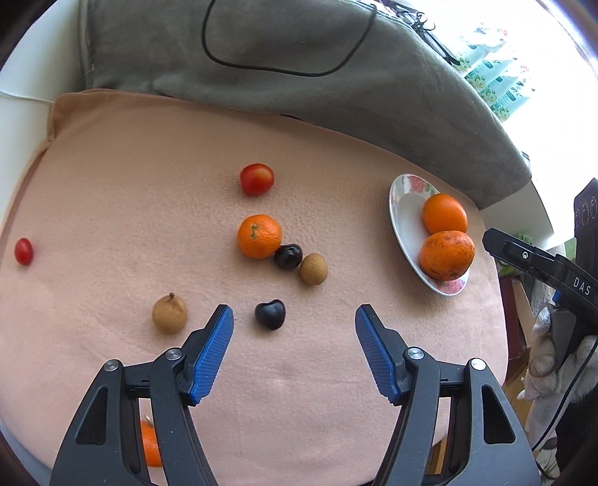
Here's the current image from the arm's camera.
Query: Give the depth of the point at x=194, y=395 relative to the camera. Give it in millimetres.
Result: 61 millimetres
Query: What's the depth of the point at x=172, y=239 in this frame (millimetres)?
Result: 185 millimetres
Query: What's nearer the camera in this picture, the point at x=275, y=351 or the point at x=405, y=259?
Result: The point at x=275, y=351
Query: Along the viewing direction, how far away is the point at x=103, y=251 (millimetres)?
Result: 154 millimetres
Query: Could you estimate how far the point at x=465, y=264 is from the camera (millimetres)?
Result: 216 millimetres
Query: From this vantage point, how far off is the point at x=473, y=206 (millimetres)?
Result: 411 millimetres
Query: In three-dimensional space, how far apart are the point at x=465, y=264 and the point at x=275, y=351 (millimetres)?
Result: 228 millimetres
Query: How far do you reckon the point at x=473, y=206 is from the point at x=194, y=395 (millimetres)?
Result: 584 millimetres
